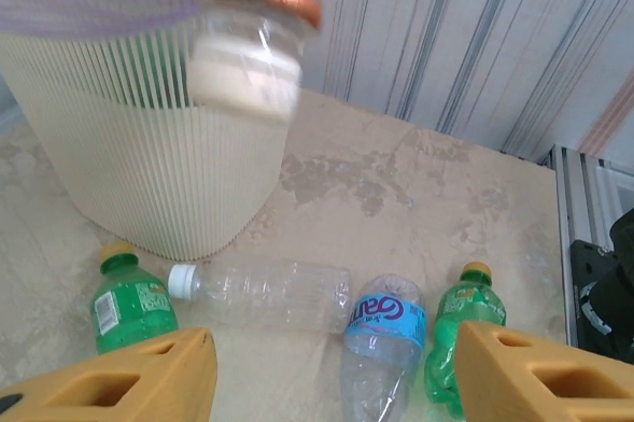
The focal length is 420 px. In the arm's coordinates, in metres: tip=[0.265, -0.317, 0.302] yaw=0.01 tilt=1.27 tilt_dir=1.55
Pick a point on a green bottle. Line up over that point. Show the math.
Green bottle: pixel (132, 312)
Going straight down, the gripper lands: below the picture
Gap right in the picture ≈ -0.127 m
Gap up in the picture ≈ 0.123 m
Picture right, in the arm's axes = (cos(yaw), sin(yaw)) = (cos(0.01), sin(0.01)) = (1.000, 0.010)
Picture up, in the arm's axes = (-sin(yaw), cos(yaw)) = (-0.010, 1.000)
Move = gap right · picture right + gap up · picture up = -0.127 · (1.000, 0.010) + 0.123 · (-0.010, 1.000) = (-0.128, 0.122) m
New position = tip + move = (0.265, -0.317) + (-0.128, 0.122) = (0.137, -0.195) m
Distance to move = √((-0.128)² + 0.122²) = 0.177 m
Lined up before moving (within 0.02 m)? 0.177 ≥ 0.02, so no
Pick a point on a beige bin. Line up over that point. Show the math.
Beige bin: pixel (168, 172)
Going straight down, the gripper lands: below the picture
Gap right in the picture ≈ -0.113 m
Gap up in the picture ≈ 0.207 m
Picture right, in the arm's axes = (cos(yaw), sin(yaw)) = (cos(0.01), sin(0.01)) = (1.000, 0.010)
Picture up, in the arm's axes = (-sin(yaw), cos(yaw)) = (-0.010, 1.000)
Move = gap right · picture right + gap up · picture up = -0.113 · (1.000, 0.010) + 0.207 · (-0.010, 1.000) = (-0.115, 0.206) m
New position = tip + move = (0.265, -0.317) + (-0.115, 0.206) = (0.150, -0.111) m
Distance to move = √((-0.115)² + 0.206²) = 0.236 m
Lined up before moving (within 0.02 m)? 0.236 ≥ 0.02, so no
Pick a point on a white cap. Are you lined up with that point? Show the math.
White cap: pixel (180, 282)
Going straight down, the gripper lands: below the picture
Gap right in the picture ≈ -0.103 m
Gap up in the picture ≈ 0.166 m
Picture right, in the arm's axes = (cos(yaw), sin(yaw)) = (cos(0.01), sin(0.01)) = (1.000, 0.010)
Picture up, in the arm's axes = (-sin(yaw), cos(yaw)) = (-0.010, 1.000)
Move = gap right · picture right + gap up · picture up = -0.103 · (1.000, 0.010) + 0.166 · (-0.010, 1.000) = (-0.105, 0.165) m
New position = tip + move = (0.265, -0.317) + (-0.105, 0.165) = (0.160, -0.152) m
Distance to move = √((-0.105)² + 0.165²) = 0.196 m
Lined up (within 0.02 m)? 0.196 ≥ 0.02, so no
